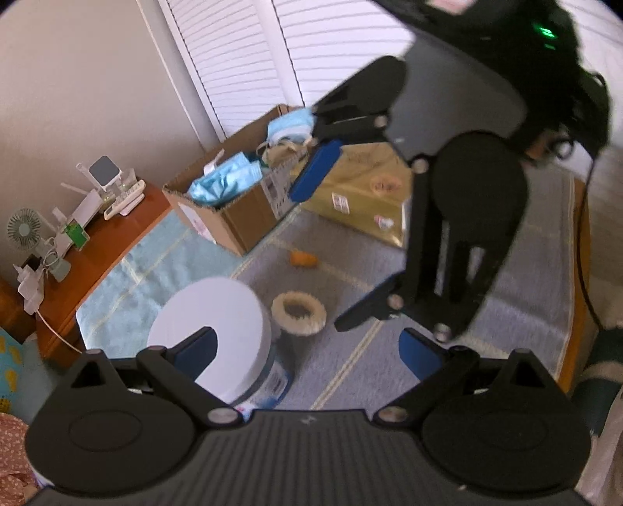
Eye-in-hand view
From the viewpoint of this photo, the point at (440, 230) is 5 inches away.
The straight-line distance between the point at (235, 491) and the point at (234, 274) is 11 inches.
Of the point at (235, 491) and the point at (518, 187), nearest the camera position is the point at (235, 491).
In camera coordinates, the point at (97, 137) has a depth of 26 inches.
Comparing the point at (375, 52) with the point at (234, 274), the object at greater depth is the point at (375, 52).
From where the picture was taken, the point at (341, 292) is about 10 inches away.
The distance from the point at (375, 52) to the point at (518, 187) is 17 inches.
